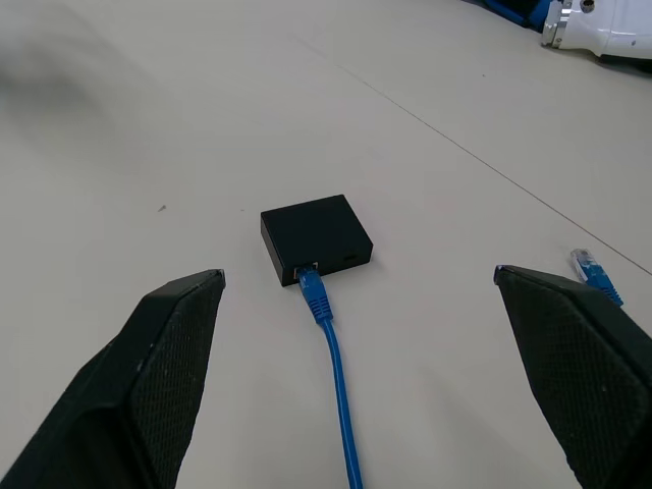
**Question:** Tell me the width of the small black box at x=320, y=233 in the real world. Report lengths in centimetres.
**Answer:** 6 centimetres.

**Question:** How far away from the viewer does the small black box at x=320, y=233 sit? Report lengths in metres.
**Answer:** 0.23 metres.

